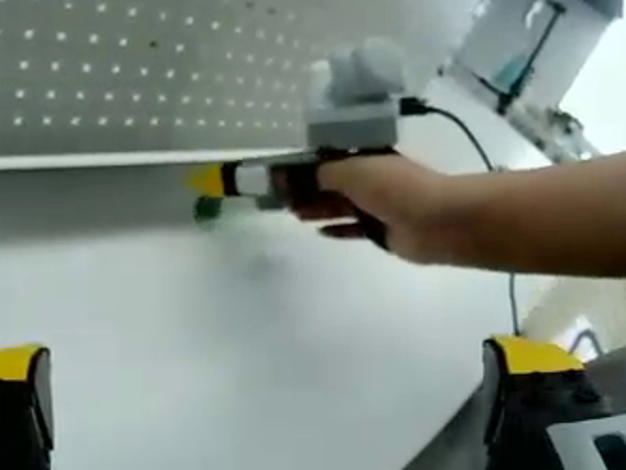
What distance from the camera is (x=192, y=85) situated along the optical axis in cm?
33.1

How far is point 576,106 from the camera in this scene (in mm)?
4179

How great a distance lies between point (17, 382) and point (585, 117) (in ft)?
18.450

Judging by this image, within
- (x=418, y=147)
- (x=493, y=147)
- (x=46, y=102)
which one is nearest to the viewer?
(x=46, y=102)

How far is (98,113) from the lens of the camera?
290 millimetres

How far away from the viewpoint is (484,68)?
14.577ft

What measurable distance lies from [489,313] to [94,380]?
0.453 metres

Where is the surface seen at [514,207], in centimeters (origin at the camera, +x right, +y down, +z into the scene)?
(12.0, -1.1, 21.6)

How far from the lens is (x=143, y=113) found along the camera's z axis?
1.056ft

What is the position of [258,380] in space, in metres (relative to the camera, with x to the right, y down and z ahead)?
(-0.036, 0.106, 0.273)

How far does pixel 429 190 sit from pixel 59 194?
0.285 meters

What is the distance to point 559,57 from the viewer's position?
4152mm

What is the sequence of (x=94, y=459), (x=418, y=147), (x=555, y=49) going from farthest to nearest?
(x=555, y=49) > (x=418, y=147) > (x=94, y=459)

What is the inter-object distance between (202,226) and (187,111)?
0.363 feet

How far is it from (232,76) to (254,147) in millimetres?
118

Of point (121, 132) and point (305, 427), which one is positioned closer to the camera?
point (305, 427)

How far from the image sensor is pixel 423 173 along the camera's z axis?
24.2cm

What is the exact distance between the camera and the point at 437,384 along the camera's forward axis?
35.2 centimetres

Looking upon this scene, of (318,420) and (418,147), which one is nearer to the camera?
(318,420)

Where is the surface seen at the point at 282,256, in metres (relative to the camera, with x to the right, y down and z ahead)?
(-0.028, 0.021, 0.376)

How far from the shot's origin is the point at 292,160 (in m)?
0.277

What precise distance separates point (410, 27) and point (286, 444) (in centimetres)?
48.0

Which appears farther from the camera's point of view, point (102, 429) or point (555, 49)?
point (555, 49)
